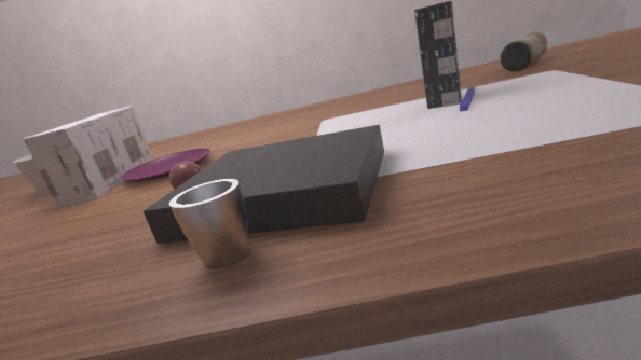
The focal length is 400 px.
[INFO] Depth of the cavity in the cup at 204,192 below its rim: 48 mm
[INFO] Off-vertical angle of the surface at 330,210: 0°
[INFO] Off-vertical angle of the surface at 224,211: 5°
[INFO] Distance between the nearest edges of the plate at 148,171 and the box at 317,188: 113 mm
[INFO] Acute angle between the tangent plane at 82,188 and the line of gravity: 0°
